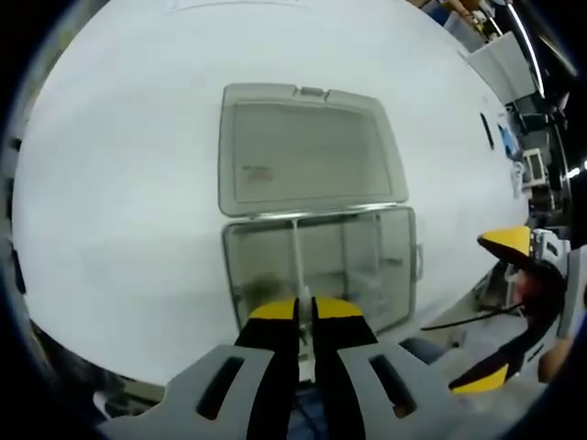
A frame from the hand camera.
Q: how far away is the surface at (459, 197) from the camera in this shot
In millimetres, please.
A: The surface at (459, 197) is at a depth of 259 millimetres.
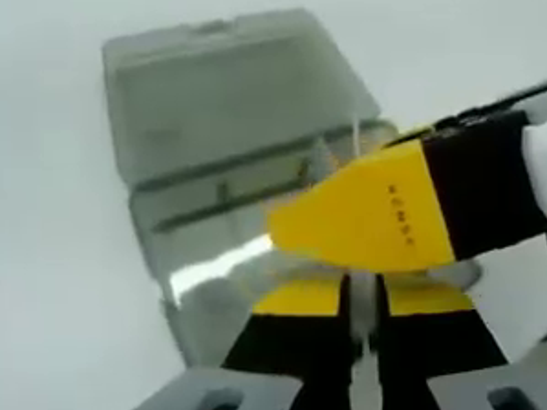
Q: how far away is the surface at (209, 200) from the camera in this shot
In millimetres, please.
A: The surface at (209, 200) is at a depth of 232 millimetres.
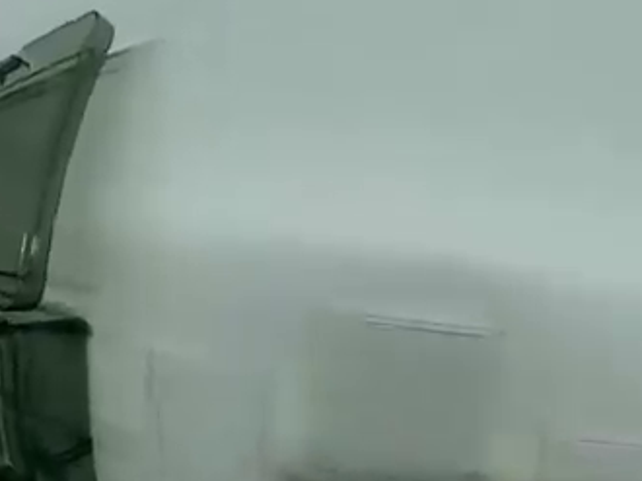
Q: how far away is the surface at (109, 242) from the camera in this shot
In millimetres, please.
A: The surface at (109, 242) is at a depth of 149 millimetres.
